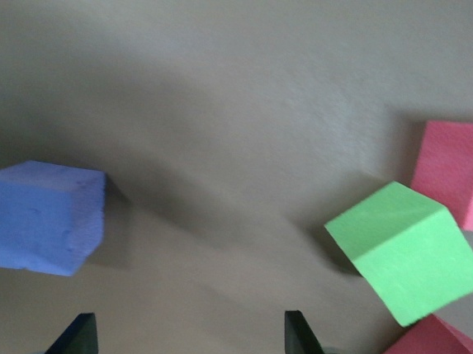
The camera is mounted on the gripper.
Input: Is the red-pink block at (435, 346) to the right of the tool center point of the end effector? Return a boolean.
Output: True
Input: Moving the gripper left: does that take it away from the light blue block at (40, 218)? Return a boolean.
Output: False
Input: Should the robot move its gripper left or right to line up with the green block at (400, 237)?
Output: right
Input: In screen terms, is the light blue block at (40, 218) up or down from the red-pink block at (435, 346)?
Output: up
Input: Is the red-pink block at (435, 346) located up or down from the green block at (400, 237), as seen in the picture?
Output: down
